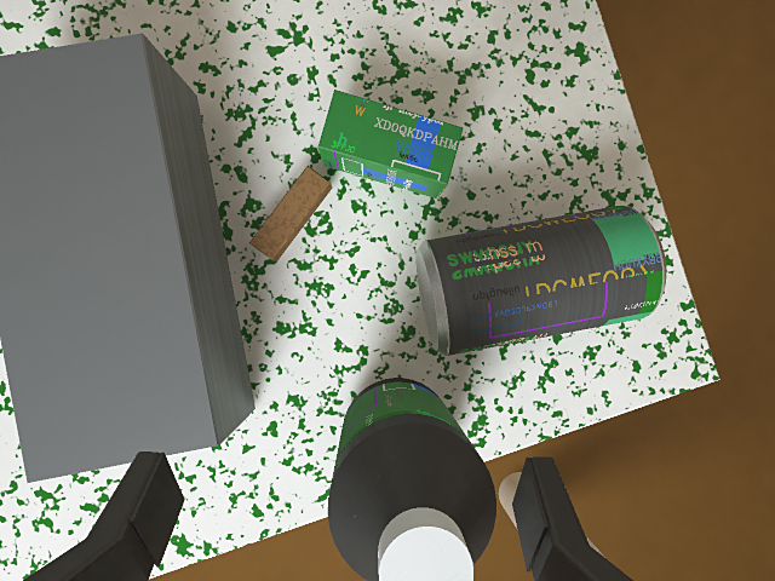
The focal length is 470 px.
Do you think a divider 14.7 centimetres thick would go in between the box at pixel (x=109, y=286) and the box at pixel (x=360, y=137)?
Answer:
No
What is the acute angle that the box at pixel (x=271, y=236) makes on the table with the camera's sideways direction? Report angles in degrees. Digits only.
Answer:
53
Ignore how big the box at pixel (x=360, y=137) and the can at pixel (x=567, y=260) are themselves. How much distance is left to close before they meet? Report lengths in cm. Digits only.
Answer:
2.8
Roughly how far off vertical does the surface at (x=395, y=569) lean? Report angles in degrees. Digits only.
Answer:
90
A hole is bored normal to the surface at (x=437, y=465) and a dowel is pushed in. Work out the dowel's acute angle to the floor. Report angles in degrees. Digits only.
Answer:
36
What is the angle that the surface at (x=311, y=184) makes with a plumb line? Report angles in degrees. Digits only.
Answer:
90
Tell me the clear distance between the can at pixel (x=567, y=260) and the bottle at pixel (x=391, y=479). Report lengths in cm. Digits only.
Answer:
2.4
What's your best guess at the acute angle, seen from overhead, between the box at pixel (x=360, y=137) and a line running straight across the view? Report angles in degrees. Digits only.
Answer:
16
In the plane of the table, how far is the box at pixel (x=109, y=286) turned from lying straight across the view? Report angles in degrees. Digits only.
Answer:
79
